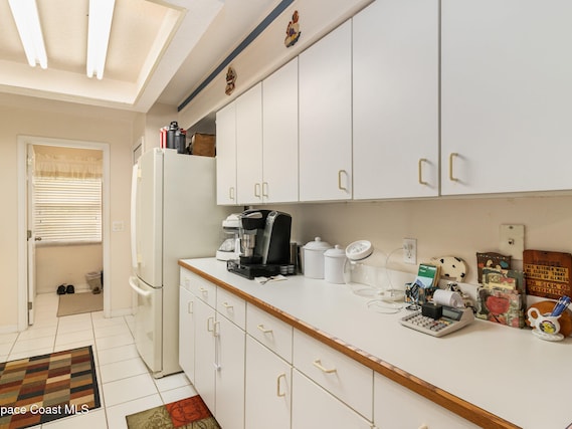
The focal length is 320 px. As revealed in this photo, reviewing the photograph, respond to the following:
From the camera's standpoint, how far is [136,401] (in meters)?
2.12

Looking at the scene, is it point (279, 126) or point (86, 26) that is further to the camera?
point (86, 26)

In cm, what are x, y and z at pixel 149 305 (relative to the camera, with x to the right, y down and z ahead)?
(-108, 72, 247)

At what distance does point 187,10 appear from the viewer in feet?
5.64

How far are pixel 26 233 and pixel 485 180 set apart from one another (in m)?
4.22

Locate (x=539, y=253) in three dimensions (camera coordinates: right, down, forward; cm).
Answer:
(84, 13, 110)

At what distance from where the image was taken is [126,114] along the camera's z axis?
3.78 m

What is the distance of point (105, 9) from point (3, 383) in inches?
107

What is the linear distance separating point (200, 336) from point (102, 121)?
3.11m

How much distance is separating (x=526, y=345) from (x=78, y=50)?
10.7 ft

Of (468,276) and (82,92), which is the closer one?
(468,276)

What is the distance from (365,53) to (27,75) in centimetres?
299

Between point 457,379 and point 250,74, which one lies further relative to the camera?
point 250,74

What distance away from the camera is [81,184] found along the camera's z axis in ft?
16.7

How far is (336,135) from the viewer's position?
144 cm

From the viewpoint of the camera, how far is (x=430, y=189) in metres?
1.07

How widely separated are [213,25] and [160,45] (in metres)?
0.42

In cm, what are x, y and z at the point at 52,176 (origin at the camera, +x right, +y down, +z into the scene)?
(-367, -60, 487)

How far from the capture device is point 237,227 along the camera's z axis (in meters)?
2.33

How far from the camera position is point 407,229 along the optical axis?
1.53 m

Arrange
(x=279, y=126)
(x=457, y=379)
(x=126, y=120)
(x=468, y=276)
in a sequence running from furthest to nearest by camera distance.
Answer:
(x=126, y=120), (x=279, y=126), (x=468, y=276), (x=457, y=379)

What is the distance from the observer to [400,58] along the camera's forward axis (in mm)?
1153

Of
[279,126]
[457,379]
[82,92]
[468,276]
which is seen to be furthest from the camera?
[82,92]
